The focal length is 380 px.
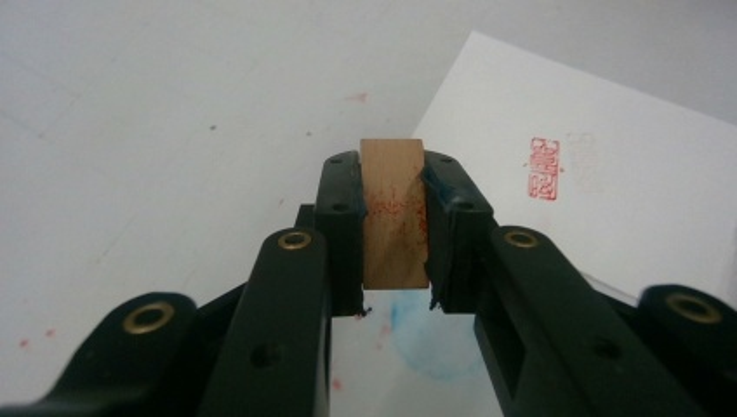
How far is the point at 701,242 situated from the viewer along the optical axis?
0.548 ft

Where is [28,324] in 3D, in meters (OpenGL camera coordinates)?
(-0.160, -0.054, -0.176)

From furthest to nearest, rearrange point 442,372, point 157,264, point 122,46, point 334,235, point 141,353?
point 122,46 → point 157,264 → point 442,372 → point 334,235 → point 141,353

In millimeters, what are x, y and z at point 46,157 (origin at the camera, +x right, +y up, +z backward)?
(-179, 29, -208)

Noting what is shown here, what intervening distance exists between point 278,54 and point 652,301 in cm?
21.3

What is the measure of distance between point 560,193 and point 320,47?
152 mm

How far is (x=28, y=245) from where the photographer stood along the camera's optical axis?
190 millimetres

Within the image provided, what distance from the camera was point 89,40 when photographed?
23.4cm

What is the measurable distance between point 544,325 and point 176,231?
17.9 cm

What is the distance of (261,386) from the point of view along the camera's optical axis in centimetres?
4.8

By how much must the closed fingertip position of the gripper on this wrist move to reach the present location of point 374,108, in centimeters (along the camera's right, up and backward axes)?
(-0.2, 4.9, -9.4)

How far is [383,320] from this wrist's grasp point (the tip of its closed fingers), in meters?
0.080

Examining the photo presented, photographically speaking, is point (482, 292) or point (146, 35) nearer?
point (482, 292)

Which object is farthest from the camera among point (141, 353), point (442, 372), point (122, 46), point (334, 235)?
point (122, 46)

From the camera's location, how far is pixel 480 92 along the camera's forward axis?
0.200 m

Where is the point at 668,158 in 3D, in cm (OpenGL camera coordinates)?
(14.5, 2.4, -18.1)

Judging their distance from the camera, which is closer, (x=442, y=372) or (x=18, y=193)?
(x=442, y=372)

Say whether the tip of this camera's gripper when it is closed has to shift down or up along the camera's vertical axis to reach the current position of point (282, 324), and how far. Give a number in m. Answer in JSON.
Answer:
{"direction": "down", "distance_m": 0.022}

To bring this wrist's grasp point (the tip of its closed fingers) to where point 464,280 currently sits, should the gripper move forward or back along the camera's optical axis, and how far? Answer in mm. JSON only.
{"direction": "back", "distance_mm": 22}

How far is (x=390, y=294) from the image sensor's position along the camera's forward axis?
170 millimetres

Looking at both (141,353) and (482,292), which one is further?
(482,292)

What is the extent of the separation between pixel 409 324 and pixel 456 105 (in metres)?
0.114

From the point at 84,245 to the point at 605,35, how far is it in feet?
0.972

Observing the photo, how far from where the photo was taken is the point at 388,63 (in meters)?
0.211

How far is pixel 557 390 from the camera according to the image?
53 mm

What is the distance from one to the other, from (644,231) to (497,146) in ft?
0.248

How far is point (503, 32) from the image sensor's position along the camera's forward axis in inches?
8.32
